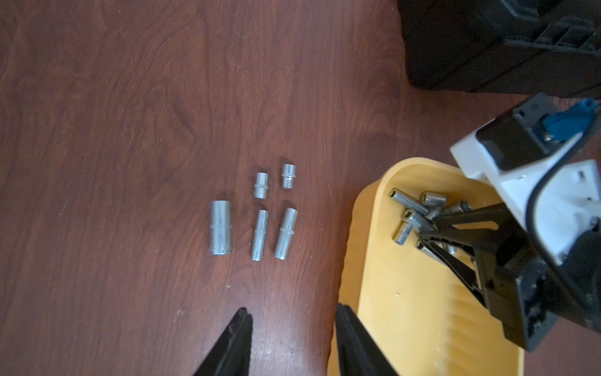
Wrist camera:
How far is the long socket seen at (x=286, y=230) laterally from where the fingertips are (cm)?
That's 1.0 cm to the left.
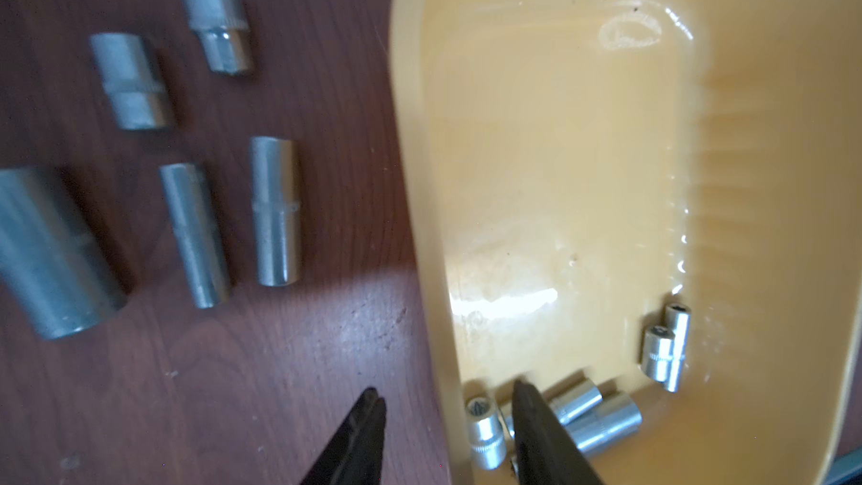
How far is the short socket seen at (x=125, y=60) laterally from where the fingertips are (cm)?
That's 9.4 cm to the left.
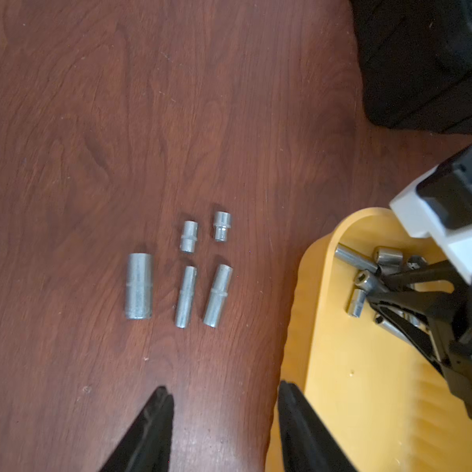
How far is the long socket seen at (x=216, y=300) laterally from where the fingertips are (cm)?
That's 1.0 cm to the left.
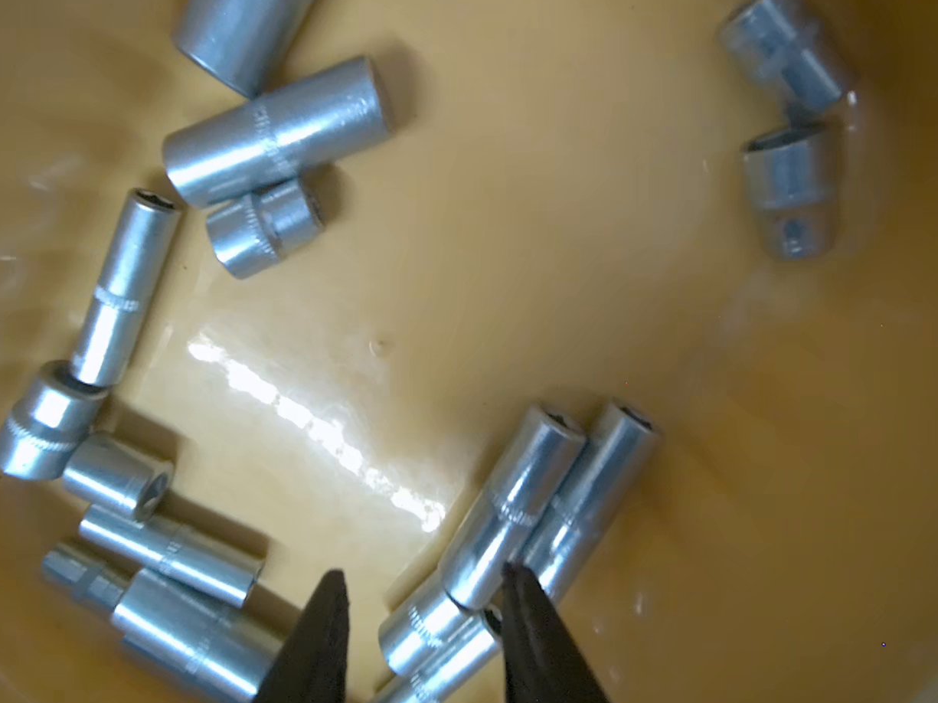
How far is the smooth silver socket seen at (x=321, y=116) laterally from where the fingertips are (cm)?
That's 2.4 cm to the left.
